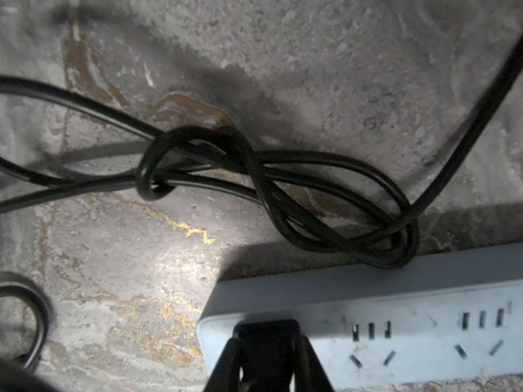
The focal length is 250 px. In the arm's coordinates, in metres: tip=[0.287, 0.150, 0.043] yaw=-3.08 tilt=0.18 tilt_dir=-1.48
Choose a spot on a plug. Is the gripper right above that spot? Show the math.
Plug: at (266, 354)
Spot straight below the gripper: (271, 352)
Gap right in the image ≈ -0.002 m
Gap up in the image ≈ 0.007 m
Image right, in the arm's axes = (cos(yaw), sin(yaw)) = (cos(-3.08), sin(-3.08)) = (-0.998, -0.062)
Image up, in the arm's axes = (-sin(yaw), cos(yaw)) = (0.062, -0.998)
Move = gap right · image right + gap up · image up = -0.002 · (-0.998, -0.062) + 0.007 · (0.062, -0.998) = (0.002, -0.007) m
Target = tip + move = (0.287, 0.150) + (0.002, -0.007) = (0.289, 0.143) m
Distance to move = √(0.002² + (-0.007)²) = 0.007 m
Lined up (within 0.02 m)? 0.007 < 0.02, so yes
